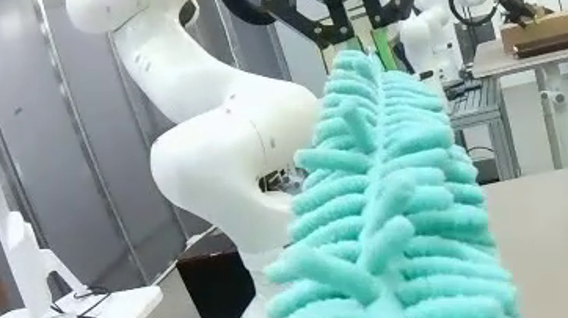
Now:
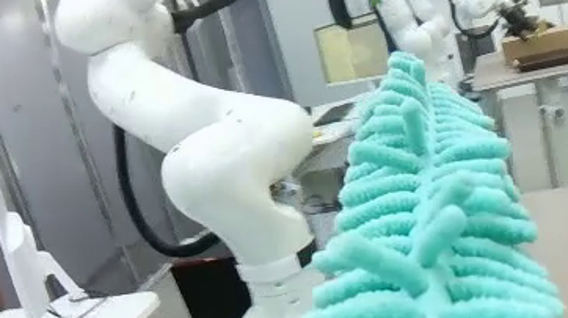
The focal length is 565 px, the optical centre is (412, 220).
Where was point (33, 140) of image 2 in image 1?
[34, 141]
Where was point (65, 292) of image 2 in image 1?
[69, 289]
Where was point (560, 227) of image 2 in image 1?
[566, 208]
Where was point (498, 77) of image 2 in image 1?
[497, 64]
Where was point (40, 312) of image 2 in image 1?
[42, 309]
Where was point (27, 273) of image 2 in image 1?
[28, 270]
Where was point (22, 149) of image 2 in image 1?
[23, 151]
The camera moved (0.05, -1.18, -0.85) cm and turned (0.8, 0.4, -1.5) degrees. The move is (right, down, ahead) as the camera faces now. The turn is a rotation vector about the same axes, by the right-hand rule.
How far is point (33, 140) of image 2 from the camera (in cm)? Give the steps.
In image 1: (34, 141)
Lens distortion: too large to triangulate
Depth by eye: about 306.4 cm
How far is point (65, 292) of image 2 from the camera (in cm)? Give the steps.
In image 1: (69, 289)
Lens distortion: too large to triangulate
Depth by eye: about 99.9 cm
